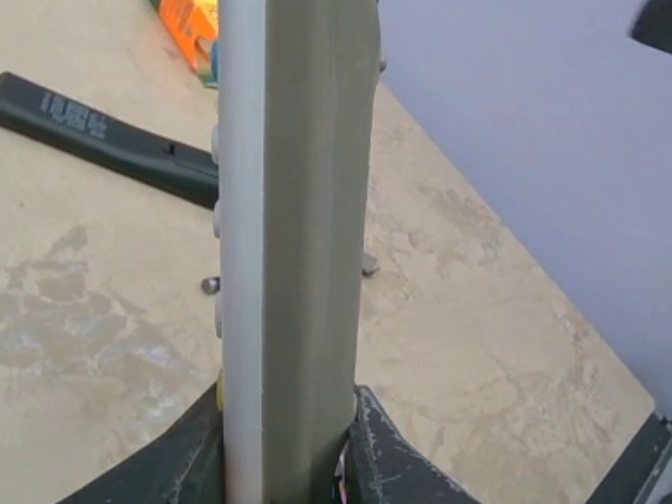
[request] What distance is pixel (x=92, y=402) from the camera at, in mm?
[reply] approx. 342 millimeters
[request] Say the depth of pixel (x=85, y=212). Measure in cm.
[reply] approx. 43 centimeters
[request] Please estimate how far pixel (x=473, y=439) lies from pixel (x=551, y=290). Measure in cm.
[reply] approx. 31 centimeters
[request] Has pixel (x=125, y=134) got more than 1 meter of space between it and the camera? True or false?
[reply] false
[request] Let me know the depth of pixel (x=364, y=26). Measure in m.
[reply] approx. 0.09 meters
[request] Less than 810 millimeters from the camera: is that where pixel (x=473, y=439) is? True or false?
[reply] true
